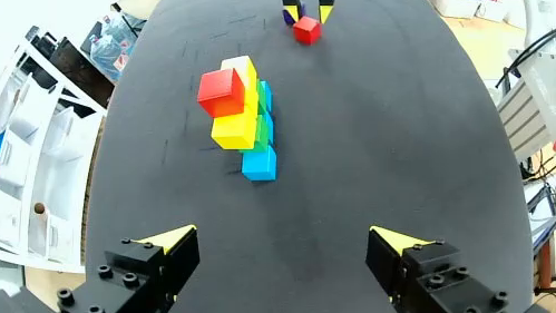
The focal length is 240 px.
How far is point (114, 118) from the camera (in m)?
0.373
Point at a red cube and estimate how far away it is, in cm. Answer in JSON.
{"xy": [220, 97], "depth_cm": 17.8}
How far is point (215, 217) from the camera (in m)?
0.258
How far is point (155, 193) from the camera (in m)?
0.287
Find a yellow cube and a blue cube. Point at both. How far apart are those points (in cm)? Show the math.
Yellow cube: pixel (232, 130), depth ≈ 19.5 cm
Blue cube: pixel (260, 164), depth ≈ 24.0 cm
Difference in the image plane ≈ 3.7 cm
Depth difference = 24.0 − 19.5 = 4.5 cm
Total distance = √(difference in the image plane² + depth difference²) = √(3.7² + 4.5²) = 5.8 cm
